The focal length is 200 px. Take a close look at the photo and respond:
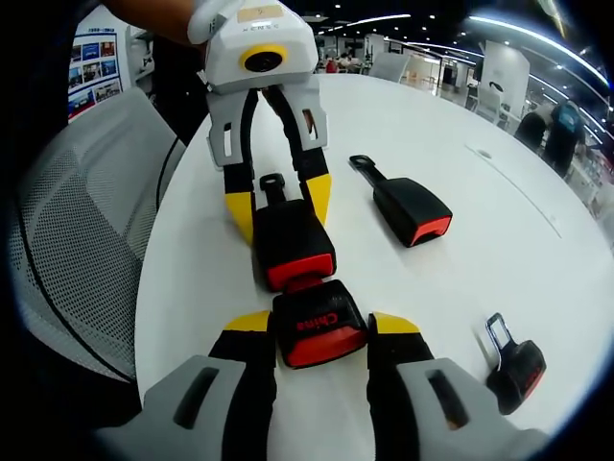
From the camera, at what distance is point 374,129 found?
0.366 m

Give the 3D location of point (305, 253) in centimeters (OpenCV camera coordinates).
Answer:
(-0.5, 1.7, 12.7)

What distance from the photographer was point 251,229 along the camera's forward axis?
16.0 centimetres

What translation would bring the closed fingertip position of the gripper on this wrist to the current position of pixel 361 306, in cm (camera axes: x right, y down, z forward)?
(2.9, -0.6, 0.5)

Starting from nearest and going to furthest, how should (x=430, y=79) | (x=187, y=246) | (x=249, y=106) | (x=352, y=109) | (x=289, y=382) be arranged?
(x=289, y=382), (x=249, y=106), (x=187, y=246), (x=352, y=109), (x=430, y=79)

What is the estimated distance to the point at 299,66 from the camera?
0.104 meters

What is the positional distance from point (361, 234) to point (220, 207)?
0.503 ft

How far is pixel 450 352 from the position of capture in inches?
3.79

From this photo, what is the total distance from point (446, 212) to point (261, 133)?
0.358m

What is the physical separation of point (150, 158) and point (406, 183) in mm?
408

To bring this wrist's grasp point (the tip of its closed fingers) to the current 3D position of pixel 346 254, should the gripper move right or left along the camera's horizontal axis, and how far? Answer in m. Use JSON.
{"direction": "right", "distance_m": 0.023}

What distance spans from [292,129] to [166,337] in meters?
0.198

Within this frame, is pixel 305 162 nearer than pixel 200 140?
Yes

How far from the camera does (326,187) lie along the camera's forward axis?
6.62 inches

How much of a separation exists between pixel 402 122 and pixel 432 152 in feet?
0.544

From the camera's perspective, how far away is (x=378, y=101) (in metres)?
0.573

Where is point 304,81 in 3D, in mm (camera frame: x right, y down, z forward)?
(-7, -114, 131)

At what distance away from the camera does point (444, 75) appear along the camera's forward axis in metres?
3.809

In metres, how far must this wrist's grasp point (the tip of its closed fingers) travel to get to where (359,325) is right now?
0.033

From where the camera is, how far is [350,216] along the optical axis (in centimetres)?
19.2

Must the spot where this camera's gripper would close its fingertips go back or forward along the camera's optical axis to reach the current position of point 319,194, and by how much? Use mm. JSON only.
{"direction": "forward", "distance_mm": 42}

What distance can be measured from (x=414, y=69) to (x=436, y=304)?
6.872 m

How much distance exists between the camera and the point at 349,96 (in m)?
0.614

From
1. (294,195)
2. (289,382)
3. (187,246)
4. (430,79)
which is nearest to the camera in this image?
(289,382)

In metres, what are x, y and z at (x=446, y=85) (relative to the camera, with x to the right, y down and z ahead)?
(3.809, -4.026, 3.819)

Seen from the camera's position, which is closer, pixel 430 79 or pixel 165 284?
pixel 165 284

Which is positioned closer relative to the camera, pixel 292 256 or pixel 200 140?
pixel 292 256
